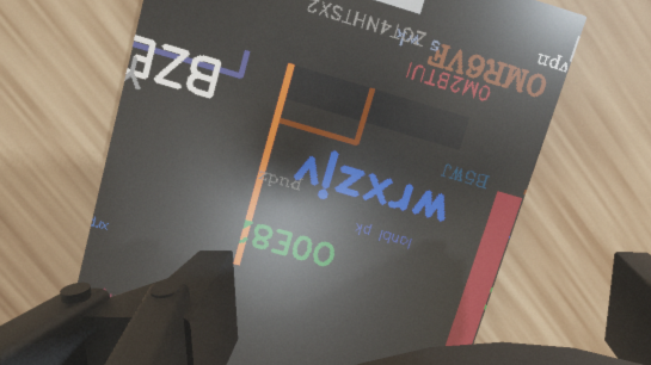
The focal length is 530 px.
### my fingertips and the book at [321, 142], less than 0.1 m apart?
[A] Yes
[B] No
[A]

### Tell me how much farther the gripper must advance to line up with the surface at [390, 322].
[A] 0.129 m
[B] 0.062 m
[B]

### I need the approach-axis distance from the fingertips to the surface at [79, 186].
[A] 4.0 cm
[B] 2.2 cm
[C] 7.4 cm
[C]

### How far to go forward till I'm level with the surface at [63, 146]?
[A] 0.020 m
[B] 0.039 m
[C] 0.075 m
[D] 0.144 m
[C]

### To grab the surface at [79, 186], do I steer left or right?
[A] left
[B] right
[A]

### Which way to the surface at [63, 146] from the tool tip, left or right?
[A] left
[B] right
[A]

